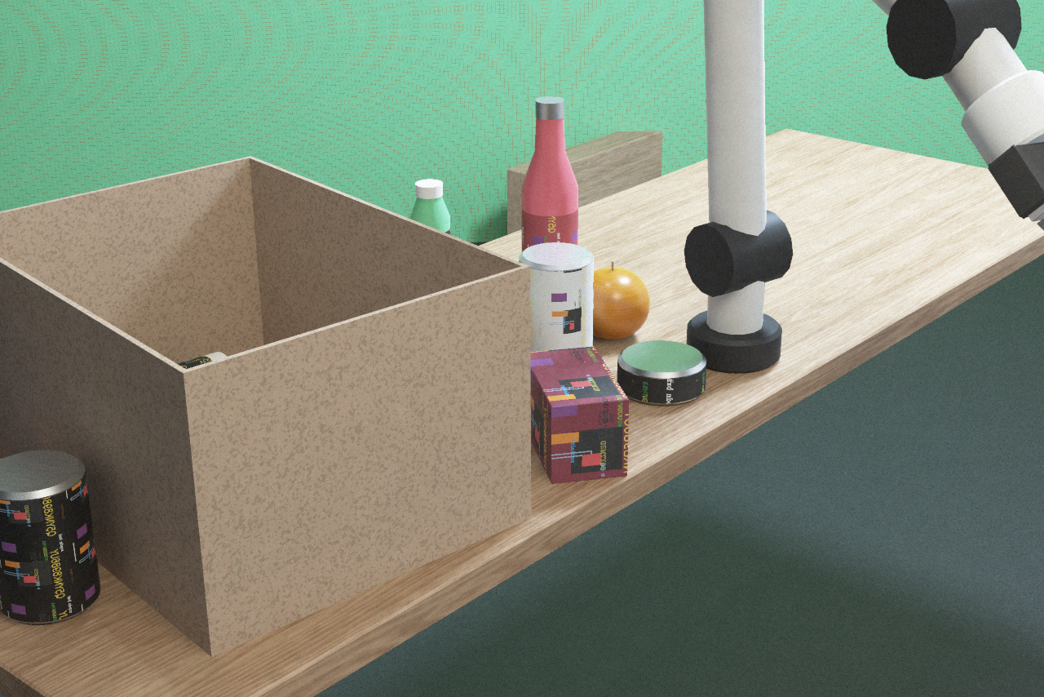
camera distance difference the can at [559, 295] vs the box at [577, 415] - 0.21 metres
the point at [328, 71] depth from viewpoint - 4.03 metres
foreground pick, the point at [37, 477] vs the point at [529, 250] - the point at [37, 477]
the point at [232, 621] distance from viewpoint - 1.12 metres
the point at [544, 424] z-depth - 1.36 metres
the point at [500, 414] observed depth - 1.24 metres
the point at [100, 444] depth value - 1.17 metres
